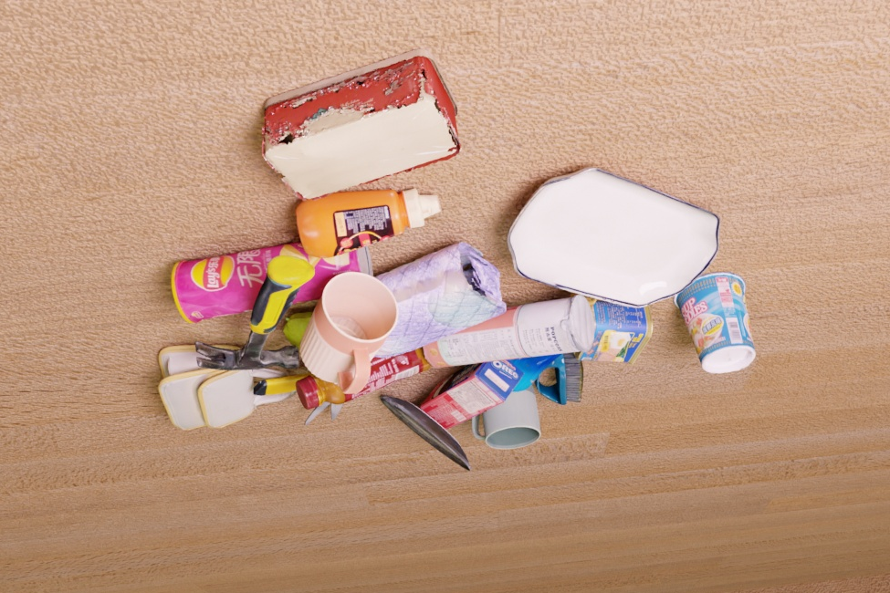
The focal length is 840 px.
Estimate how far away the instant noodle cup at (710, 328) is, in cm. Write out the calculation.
Edge pixels: (707, 274), (723, 373)
Real span across the line of sight ~ 13.4 cm
Span in the image = sqrt((723 - 707)**2 + (373 - 274)**2) = 100 px
Distance from the camera = focal length * real span / span in the image = 840 * 13.4 / 100 = 112.6 cm
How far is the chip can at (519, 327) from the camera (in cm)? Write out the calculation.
Edge pixels: (422, 347), (595, 328)
Real span across the line of sight ~ 22.0 cm
Span in the image = sqrt((595 - 422)**2 + (347 - 328)**2) = 174 px
Distance from the camera = focal length * real span / span in the image = 840 * 22.0 / 174 = 106.2 cm
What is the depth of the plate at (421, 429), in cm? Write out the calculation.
Edge pixels: (380, 395), (470, 469)
Real span across the line of sight ~ 17.8 cm
Span in the image = sqrt((470 - 380)**2 + (469 - 395)**2) = 117 px
Distance from the camera = focal length * real span / span in the image = 840 * 17.8 / 117 = 127.8 cm
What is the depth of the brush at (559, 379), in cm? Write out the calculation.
Edge pixels: (563, 354), (563, 404)
Real span across the line of sight ~ 7.4 cm
Span in the image = 404 - 354 = 50 px
Distance from the camera = focal length * real span / span in the image = 840 * 7.4 / 50 = 124.3 cm
